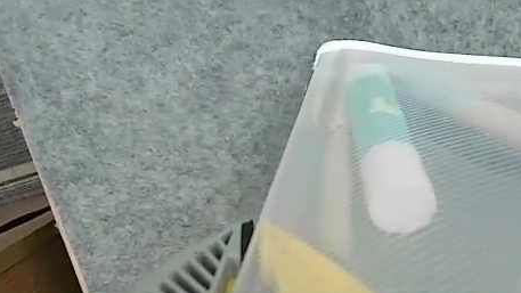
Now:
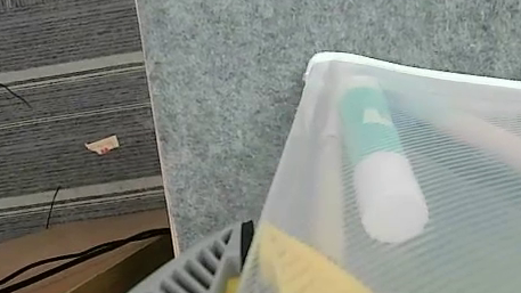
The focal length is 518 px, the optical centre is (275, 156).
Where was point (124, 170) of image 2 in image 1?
hidden
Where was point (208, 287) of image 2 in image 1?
on the gripper
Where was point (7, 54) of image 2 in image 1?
out of view
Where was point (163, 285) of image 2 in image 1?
on the gripper
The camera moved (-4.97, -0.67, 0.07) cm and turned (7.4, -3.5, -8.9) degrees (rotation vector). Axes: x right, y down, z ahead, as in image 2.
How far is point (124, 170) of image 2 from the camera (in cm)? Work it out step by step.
Same point in image 1: hidden, so can't triangulate
Depth ≈ 110.6 cm
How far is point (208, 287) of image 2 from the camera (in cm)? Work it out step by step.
Same point in image 1: it moves with the camera, so can't triangulate
Depth ≈ 8.9 cm
